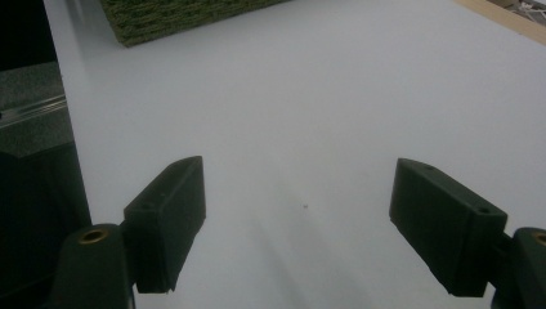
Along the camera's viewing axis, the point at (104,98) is 11 in out.
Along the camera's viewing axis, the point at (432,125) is 10 in out.
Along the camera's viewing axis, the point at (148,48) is 13 in out.
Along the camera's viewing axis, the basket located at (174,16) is 13 in out.
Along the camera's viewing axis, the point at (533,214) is 8 in out.
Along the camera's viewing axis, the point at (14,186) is 10 in out.
